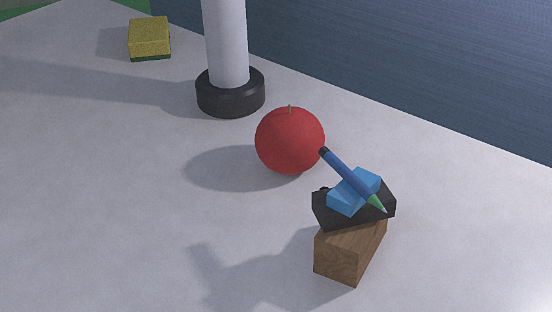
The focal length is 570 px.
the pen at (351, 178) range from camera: 469 millimeters
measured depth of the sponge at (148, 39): 812 millimeters
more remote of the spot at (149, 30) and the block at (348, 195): the spot at (149, 30)
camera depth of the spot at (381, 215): 486 millimeters
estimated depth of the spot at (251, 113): 700 millimeters
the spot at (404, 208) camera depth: 565 millimeters
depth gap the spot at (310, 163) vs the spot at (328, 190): 93 millimeters
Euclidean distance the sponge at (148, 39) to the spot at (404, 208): 451 millimeters
